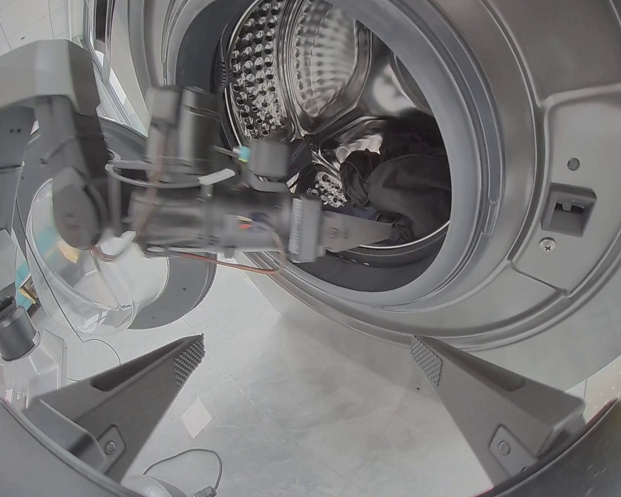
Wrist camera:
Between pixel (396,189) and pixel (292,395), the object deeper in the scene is pixel (292,395).
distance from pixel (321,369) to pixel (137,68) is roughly 65.8cm
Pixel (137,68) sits 17.9cm from the camera.
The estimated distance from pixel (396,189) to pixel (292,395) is 49.7cm.
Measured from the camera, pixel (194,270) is 36.5cm away.
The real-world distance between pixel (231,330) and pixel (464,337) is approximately 67.9cm.
